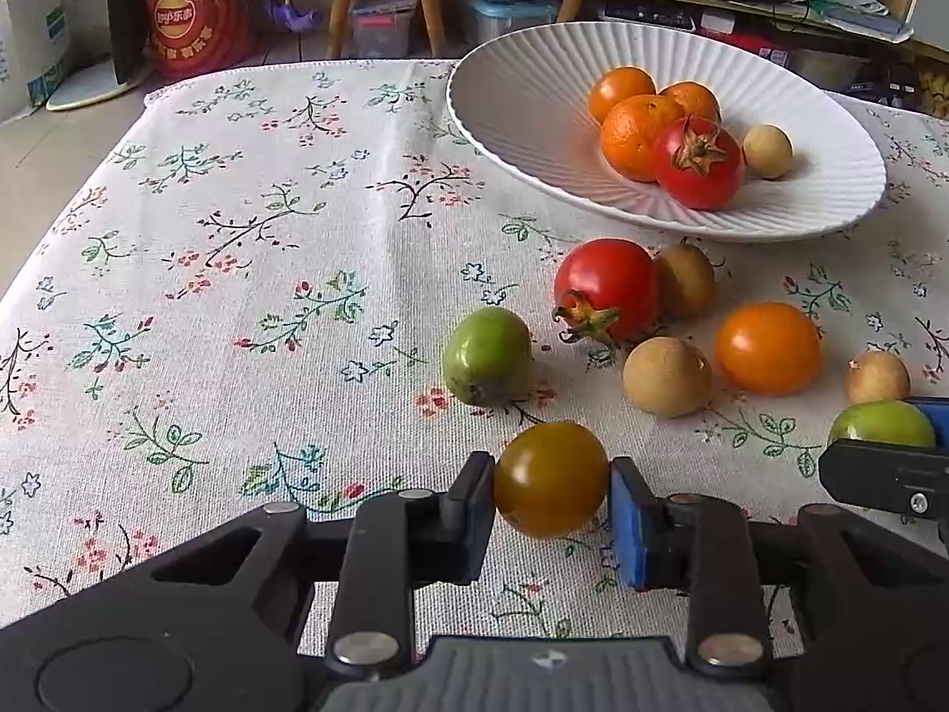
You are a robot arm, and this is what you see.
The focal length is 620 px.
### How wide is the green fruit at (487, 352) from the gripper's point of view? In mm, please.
28mm

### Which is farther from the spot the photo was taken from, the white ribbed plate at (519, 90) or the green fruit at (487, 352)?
The white ribbed plate

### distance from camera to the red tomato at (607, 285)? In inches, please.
8.0in

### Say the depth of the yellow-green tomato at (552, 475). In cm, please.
14.2cm

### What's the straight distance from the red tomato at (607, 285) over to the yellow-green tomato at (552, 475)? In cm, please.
8.1cm

